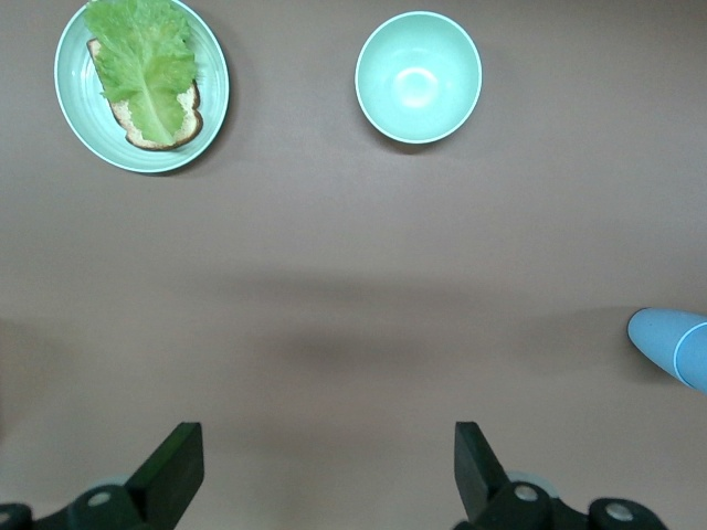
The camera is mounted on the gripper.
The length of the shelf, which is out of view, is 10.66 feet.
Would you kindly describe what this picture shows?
A robot gripper's two dark fingers are open over a grey-brown surface with a plate of bread and lettuce, an empty bowl and a blue object lying at the right edge.

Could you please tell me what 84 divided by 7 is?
84 divided by 7 is 12.

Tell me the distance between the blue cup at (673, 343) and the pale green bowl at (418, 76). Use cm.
Looks like 40.9 centimeters.

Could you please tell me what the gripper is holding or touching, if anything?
Nothing

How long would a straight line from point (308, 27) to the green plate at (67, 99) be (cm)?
Close to 29.2 centimeters.

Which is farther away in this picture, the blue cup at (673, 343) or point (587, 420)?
Point (587, 420) sits farther back.

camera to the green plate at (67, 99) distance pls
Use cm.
The camera is 49.3 centimeters from the green plate at (67, 99).

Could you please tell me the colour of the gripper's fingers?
Black

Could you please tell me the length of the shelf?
10.66 feet

